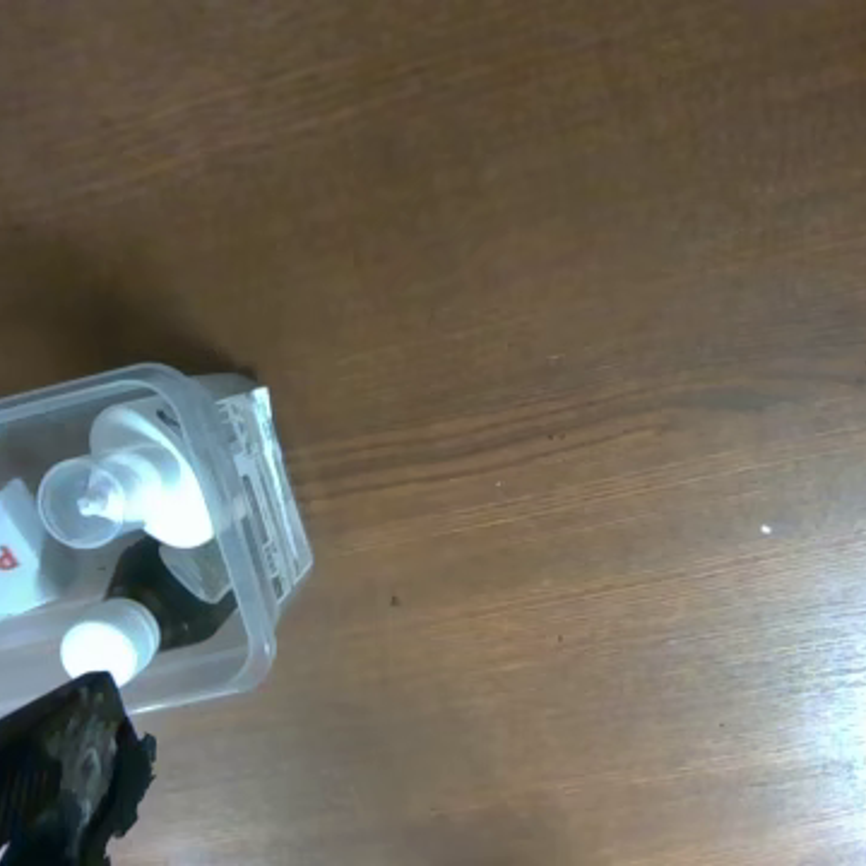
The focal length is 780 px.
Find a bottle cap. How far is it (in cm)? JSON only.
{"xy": [109, 645], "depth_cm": 28.8}
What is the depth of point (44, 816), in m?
0.080
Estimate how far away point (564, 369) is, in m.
0.375
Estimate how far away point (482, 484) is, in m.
0.387
